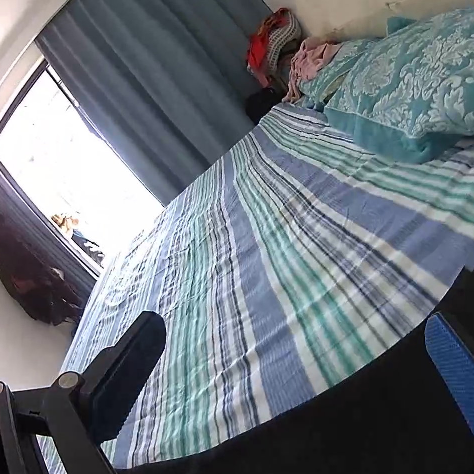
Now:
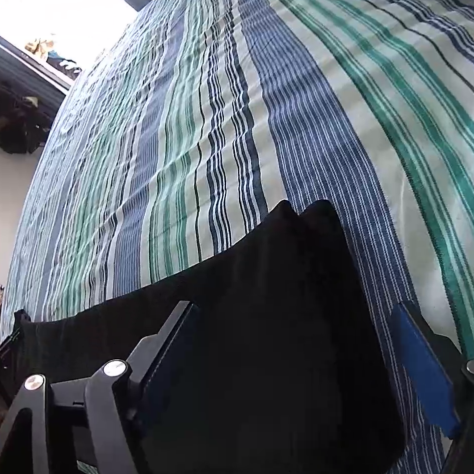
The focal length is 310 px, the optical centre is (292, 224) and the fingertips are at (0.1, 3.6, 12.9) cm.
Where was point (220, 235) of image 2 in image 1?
[401, 326]
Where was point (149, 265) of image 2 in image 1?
[324, 376]
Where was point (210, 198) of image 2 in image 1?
[377, 309]
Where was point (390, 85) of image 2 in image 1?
out of view
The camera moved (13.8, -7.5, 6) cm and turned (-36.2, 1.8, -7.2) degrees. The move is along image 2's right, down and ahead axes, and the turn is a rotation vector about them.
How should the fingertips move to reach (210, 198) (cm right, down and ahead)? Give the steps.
Same point in image 1: (377, 309)
Lens distortion: small
Without the rotation = (377, 309) rotated by (36.2, -1.8, 7.2) degrees = (369, 116)
Shift in x = 369 - 210 = 159 px
Pixels from centre = 369 - 292 = 77 px
Depth = (focal length * move right - pixels from centre * move ahead) / shift = (310 * 13.8 - 77 * 6) / 159 = (4278 - 462) / 159 = 3816 / 159 = 24.0 cm
Right of the camera ~ -6.5 cm
Down from the camera ~ -2.0 cm
From the fingertips = (right, down, depth) - fingertips = (-6.5, -2.0, 24.0) - (0.1, 3.6, 12.9) = (-6.6, -5.6, 11.1) cm
Is that point where the fingertips would close? no
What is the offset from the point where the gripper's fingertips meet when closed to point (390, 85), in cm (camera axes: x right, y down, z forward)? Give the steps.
Same point in image 1: out of view, so can't triangulate
Depth by eye ~ 18.0 cm
Right of the camera ~ 6.4 cm
Down from the camera ~ -9.0 cm
From the fingertips = (right, down, depth) - fingertips = (6.4, -9.0, 18.0) - (0.1, 3.6, 12.9) = (6.3, -12.6, 5.1) cm
Is that point where the fingertips would close? no
